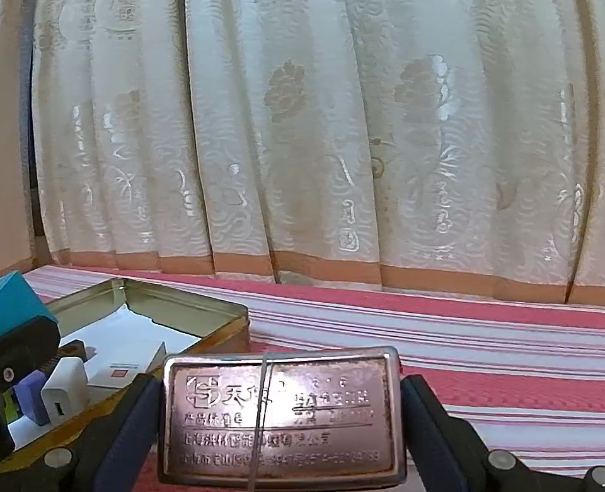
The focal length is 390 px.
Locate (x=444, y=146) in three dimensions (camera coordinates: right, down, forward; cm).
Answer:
(17.3, -12.3, 43.9)

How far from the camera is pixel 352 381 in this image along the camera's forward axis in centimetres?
10.5

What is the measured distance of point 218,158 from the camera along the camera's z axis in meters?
0.498

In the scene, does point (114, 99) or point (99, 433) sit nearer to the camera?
point (99, 433)

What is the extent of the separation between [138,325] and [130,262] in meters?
0.254

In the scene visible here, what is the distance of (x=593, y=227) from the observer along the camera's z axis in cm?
39.5

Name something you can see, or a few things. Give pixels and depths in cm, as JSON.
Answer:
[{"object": "red-and-white striped table", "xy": [557, 398], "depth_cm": 25.3}, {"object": "flat copper-pink tin", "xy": [280, 420], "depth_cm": 10.0}]

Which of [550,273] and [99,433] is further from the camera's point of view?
[550,273]

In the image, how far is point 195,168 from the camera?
20.66 inches

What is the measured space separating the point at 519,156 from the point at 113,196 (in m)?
0.601

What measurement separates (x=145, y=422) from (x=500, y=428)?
0.809ft

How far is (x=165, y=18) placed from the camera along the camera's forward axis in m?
0.457

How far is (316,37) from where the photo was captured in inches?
17.01

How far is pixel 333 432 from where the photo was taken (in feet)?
0.316

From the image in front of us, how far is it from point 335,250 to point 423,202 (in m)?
0.132

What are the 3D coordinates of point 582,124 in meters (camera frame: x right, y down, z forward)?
(0.349, -0.157, 0.372)

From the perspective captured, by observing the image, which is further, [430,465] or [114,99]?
[114,99]

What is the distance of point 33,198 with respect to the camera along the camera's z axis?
25.45 inches
